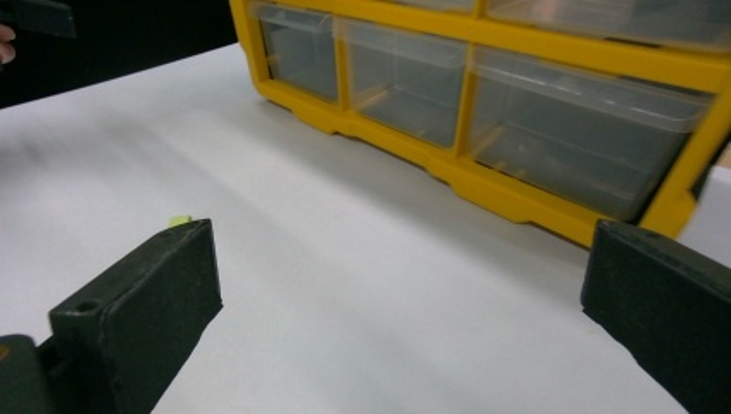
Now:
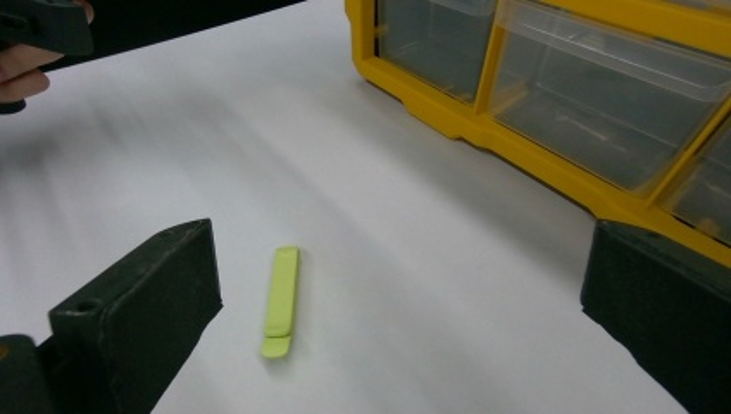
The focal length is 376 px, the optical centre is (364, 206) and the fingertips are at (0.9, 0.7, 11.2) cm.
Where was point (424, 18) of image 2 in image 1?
[311, 47]
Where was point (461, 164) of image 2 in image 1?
[335, 151]
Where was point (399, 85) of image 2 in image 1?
[289, 99]
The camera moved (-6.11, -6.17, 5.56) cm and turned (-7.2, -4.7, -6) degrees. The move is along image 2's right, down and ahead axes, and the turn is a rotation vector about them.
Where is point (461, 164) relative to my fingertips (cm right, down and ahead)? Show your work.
Same point in image 1: (335, 151)
Lens distortion: small
Corrected for the turn = (335, 151) rotated by (7.2, 4.7, 6) degrees = (374, 101)
Disparity in x = 374 - 461 = -87 px
Pixels from centre = 374 - 364 = 10 px
Depth = (focal length * move right - pixels from centre * move ahead) / disparity = (376 * (-6.11) - 10 * 5.56) / (-87) = (-2297.36 - 55.6) / (-87) = -2352.96 / (-87) = 27.0 cm
Right of the camera = (x - centre x) * depth / focal length = (461 - 364) * 27.0 / 376 = 7.0 cm
Down from the camera = (y - centre y) * depth / focal length = (164 - 206) * 27.0 / 376 = -3.0 cm
Offset = (right, down, depth) - fingertips = (7.0, -3.0, 27.0) - (0.9, 0.7, 11.2) = (6.1, -3.7, 15.8) cm
Between the fingers? no
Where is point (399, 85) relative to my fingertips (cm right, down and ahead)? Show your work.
Same point in image 1: (289, 99)
Lens distortion: small
Corrected for the turn = (289, 99) rotated by (7.2, 4.7, 6) degrees = (332, 41)
Disparity in x = 332 - 399 = -67 px
Pixels from centre = 332 - 364 = -32 px
Depth = (focal length * move right - pixels from centre * move ahead) / disparity = (376 * (-6.11) - (-32) * 5.56) / (-67) = (-2297.36 - (-177.92)) / (-67) = -2119.44 / (-67) = 31.6 cm
Right of the camera = (x - centre x) * depth / focal length = (399 - 364) * 31.6 / 376 = 2.9 cm
Down from the camera = (y - centre y) * depth / focal length = (85 - 206) * 31.6 / 376 = -10.2 cm
Offset = (right, down, depth) - fingertips = (2.9, -10.2, 31.6) - (0.9, 0.7, 11.2) = (2.0, -10.9, 20.4) cm
Between the fingers? no
